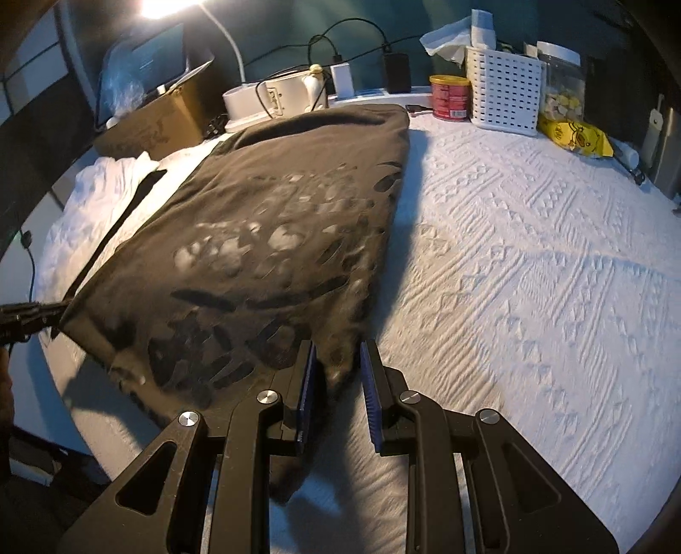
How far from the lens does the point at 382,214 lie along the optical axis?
165mm

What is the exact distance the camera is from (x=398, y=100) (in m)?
0.32

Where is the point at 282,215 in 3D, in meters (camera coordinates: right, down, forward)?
(-0.036, -0.044, 0.176)

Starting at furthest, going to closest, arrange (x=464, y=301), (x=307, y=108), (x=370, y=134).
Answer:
1. (x=307, y=108)
2. (x=370, y=134)
3. (x=464, y=301)

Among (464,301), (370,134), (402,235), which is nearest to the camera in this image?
(464,301)

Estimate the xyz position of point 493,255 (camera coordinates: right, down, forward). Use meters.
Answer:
(0.102, -0.016, 0.148)

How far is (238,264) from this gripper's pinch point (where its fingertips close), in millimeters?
77

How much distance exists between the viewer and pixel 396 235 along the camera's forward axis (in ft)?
0.57

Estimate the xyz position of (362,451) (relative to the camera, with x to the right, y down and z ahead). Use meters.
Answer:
(0.012, 0.077, 0.100)

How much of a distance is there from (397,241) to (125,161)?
51.3 cm

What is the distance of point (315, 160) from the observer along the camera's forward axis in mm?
223

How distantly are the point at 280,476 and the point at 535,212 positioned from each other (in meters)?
0.24

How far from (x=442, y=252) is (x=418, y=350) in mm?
67

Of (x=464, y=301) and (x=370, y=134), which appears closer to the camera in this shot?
(x=464, y=301)

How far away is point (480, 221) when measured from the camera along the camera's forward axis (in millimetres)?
168

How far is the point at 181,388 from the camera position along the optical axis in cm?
11.3

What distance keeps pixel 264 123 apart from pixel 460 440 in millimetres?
357

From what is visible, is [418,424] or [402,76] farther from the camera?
[402,76]

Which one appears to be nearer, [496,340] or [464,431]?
[464,431]

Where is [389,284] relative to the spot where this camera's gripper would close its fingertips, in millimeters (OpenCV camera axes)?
(30, -34, 22)

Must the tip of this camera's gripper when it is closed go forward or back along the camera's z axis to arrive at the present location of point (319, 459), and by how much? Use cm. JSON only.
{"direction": "back", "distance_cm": 2.9}

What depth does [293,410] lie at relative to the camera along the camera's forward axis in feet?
0.24

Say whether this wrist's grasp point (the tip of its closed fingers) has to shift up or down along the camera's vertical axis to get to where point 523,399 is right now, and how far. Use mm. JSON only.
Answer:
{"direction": "down", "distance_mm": 22}

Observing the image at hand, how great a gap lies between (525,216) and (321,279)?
16.5 cm

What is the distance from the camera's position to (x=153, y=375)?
11.6 cm

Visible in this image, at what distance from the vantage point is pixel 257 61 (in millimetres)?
357

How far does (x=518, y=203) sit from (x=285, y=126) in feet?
0.86
